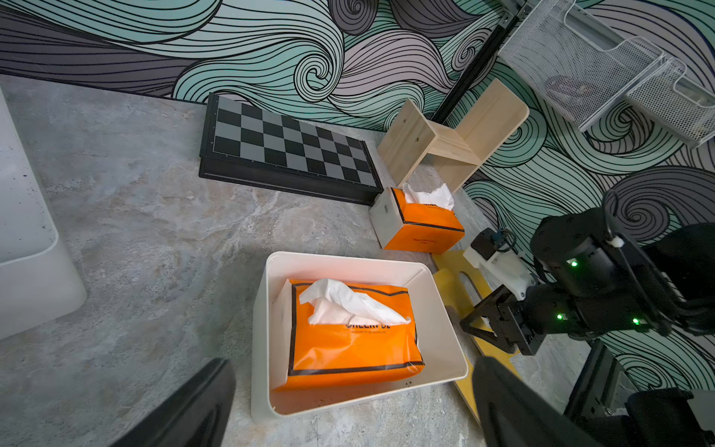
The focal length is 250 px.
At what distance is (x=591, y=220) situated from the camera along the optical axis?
252mm

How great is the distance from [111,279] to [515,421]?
341 mm

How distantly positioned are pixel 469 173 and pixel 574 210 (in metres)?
0.271

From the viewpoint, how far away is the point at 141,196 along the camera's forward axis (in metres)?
0.314

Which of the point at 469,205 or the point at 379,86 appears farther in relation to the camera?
the point at 469,205

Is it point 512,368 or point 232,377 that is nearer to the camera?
point 232,377

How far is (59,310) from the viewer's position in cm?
21.1

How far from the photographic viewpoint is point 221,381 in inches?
3.43

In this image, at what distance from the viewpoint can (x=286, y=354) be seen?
231mm

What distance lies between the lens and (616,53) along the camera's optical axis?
49.0cm

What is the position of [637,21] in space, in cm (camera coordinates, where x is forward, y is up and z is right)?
(51.5, 39.8, 58.4)

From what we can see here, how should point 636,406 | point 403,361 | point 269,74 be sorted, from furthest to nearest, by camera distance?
1. point 269,74
2. point 636,406
3. point 403,361

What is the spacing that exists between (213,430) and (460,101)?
3.090ft

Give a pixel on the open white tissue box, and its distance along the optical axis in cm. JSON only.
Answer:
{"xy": [441, 309], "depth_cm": 32.4}

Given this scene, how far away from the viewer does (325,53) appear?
1.769 ft

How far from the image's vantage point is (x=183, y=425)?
68mm

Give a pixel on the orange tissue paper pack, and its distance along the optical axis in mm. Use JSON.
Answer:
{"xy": [348, 348], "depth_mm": 251}

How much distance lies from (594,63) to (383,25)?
0.443 m

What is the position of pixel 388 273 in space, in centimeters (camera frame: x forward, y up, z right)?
(33.1, -5.6, 4.6)
